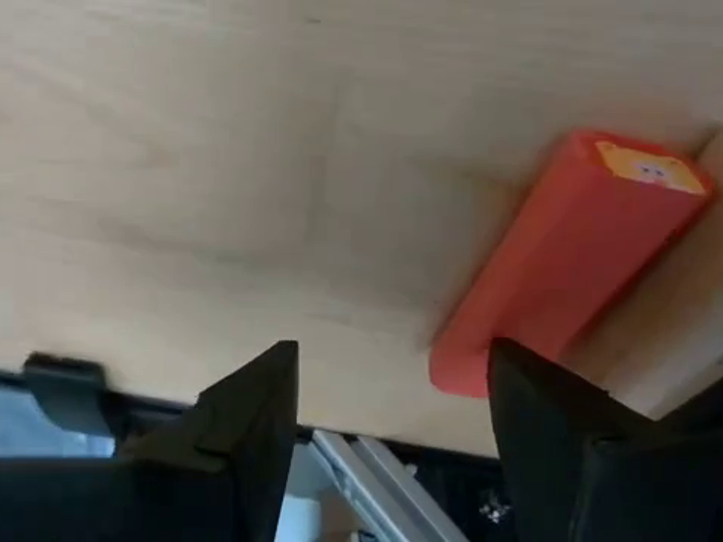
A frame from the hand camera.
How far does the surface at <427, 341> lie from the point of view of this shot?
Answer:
0.143 m
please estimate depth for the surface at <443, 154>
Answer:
0.097 m
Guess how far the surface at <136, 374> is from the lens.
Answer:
0.169 m
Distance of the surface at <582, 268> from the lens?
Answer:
0.100 m
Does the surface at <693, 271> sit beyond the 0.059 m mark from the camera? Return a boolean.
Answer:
True
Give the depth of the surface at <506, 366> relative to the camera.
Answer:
0.094 m
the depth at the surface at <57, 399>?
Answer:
0.173 m
